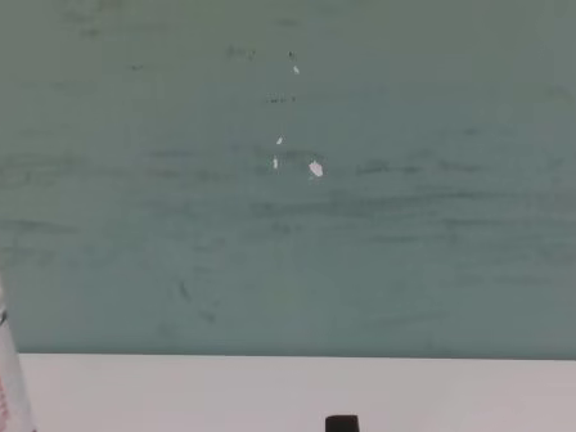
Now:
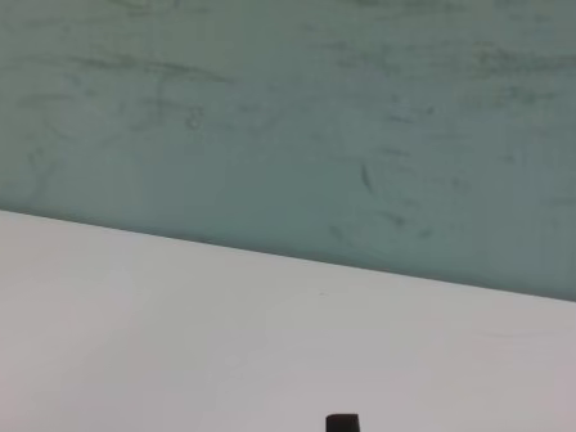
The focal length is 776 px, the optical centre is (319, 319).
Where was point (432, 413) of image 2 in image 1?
[250, 430]
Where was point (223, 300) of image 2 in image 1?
[86, 388]
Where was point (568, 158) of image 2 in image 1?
[315, 265]
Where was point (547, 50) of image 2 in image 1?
[292, 201]
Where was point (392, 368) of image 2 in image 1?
[220, 411]
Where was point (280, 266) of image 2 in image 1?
[126, 361]
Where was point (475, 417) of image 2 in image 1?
[276, 428]
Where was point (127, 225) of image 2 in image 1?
out of view
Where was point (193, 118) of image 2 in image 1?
[45, 259]
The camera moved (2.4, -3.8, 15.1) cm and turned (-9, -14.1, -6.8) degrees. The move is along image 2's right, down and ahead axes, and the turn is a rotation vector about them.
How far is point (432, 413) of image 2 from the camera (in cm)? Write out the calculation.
In image 1: (250, 430)
Lens distortion: small
Corrected for the turn = (250, 430) rotated by (9, 14.1, 6.8) degrees = (436, 310)
Shift in y = 310 - 413 = -103 px
Pixels from centre = 310 - 319 = -9 px
Depth = (focal length × move down - pixels from centre × move ahead) / shift = (776 × (-3.8) - (-9) × 15.1) / (-103) = (-2948.8 - (-135.9)) / (-103) = -2812.9 / (-103) = 27.3 cm
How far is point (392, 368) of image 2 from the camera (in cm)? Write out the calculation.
In image 1: (220, 411)
Lens distortion: small
Corrected for the turn = (220, 411) rotated by (9, 14.1, 6.8) degrees = (409, 287)
Shift in y = 287 - 368 = -81 px
Pixels from centre = 287 - 319 = -32 px
Depth = (focal length × move down - pixels from centre × move ahead) / shift = (776 × (-3.8) - (-32) × 15.1) / (-81) = (-2948.8 - (-483.2)) / (-81) = -2465.6 / (-81) = 30.4 cm
